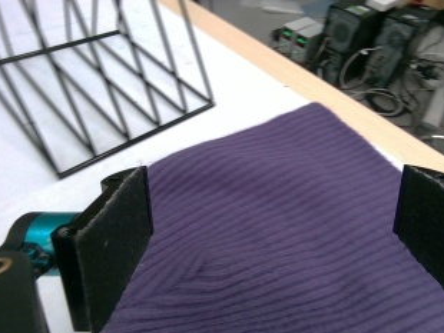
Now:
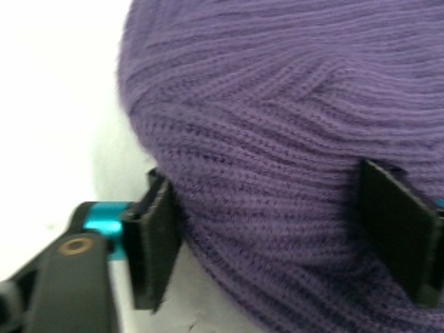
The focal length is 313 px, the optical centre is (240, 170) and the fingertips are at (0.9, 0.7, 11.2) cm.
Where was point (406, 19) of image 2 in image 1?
[243, 212]
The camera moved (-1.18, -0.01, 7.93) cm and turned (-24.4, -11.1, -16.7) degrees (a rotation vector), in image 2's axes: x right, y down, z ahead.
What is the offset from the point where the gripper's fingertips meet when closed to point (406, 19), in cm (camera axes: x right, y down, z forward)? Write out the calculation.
In image 1: (243, 212)
Lens distortion: small
Corrected for the turn = (243, 212) rotated by (24.4, 11.1, 16.7) degrees = (313, 85)
Disparity in x = 313 - 406 = -93 px
Pixels from centre = 313 - 240 = 73 px
Depth = (focal length * move right - pixels from centre * move ahead) / disparity = (313 * (-1.18) - 73 * 7.93) / (-93) = (-369.34 - 578.89) / (-93) = -948.23 / (-93) = 10.2 cm
Right of the camera = (x - centre x) * depth / focal length = (406 - 240) * 10.2 / 313 = 5.4 cm
Down from the camera = (y - centre y) * depth / focal length = (19 - 170) * 10.2 / 313 = -4.9 cm
From the fingertips = (right, down, depth) - fingertips = (5.4, -4.9, 10.2) - (0.9, 0.7, 11.2) = (4.5, -5.6, -1.0) cm
Between the fingers? no
